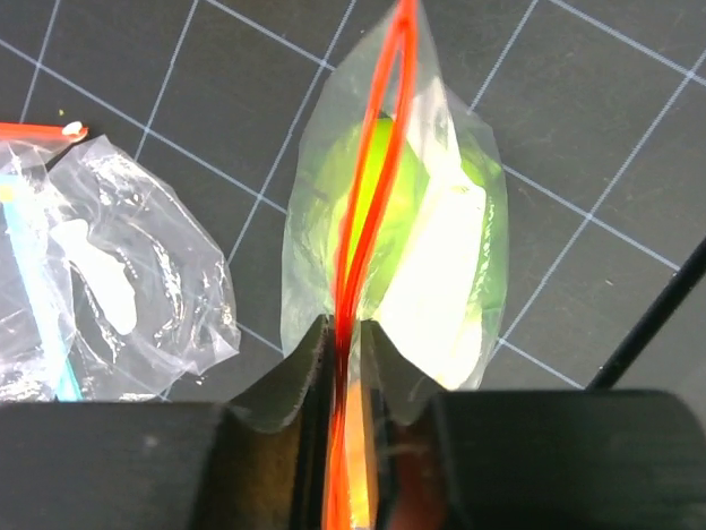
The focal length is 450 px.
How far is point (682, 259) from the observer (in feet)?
0.974

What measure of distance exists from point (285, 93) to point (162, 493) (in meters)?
0.333

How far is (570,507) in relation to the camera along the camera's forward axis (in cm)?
2.9

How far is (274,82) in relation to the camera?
1.077 ft

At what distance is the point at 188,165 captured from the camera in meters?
0.354

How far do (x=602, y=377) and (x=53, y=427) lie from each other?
363mm

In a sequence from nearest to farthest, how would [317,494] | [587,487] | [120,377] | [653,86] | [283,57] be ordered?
[587,487] < [317,494] < [653,86] < [283,57] < [120,377]

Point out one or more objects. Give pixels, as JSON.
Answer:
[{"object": "zipper", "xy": [402, 18]}]

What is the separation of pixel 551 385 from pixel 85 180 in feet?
1.261

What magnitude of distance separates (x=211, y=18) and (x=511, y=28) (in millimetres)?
215

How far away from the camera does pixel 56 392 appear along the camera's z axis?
13.99 inches

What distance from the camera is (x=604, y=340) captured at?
31.7cm

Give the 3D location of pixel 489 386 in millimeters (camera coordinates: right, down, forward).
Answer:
(106, 94, 341)

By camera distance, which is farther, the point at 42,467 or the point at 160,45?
the point at 160,45

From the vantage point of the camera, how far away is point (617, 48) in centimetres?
28.1

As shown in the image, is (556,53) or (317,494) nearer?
(317,494)

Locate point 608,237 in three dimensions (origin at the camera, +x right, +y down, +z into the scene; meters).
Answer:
(0.177, -0.019, 0.304)

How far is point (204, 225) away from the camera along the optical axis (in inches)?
14.21
